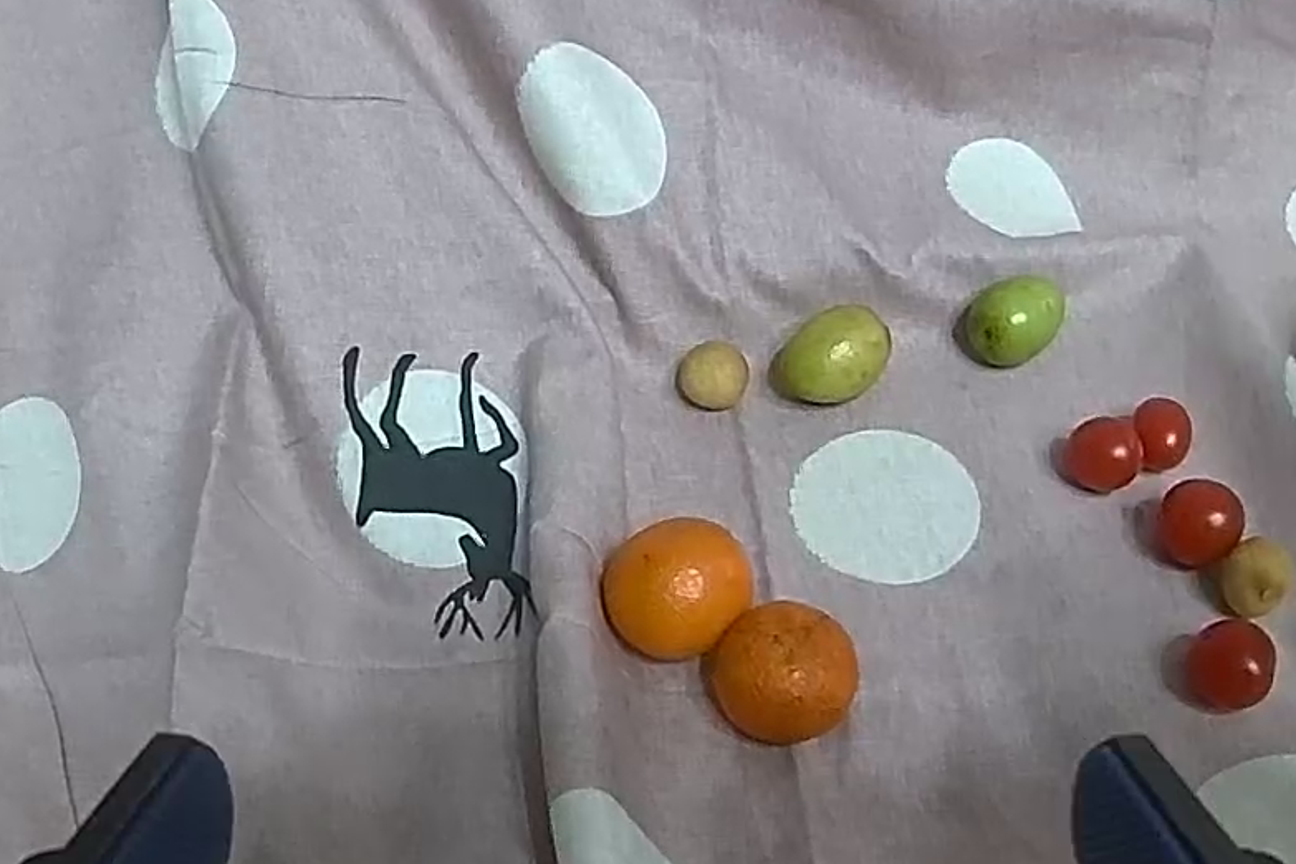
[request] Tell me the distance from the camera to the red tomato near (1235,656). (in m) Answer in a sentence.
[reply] That's 0.272 meters.
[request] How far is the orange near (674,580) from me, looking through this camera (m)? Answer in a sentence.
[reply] The depth is 0.298 meters.
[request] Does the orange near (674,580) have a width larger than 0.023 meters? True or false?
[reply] true
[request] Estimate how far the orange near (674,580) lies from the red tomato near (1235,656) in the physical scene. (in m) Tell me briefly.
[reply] ~0.176 meters
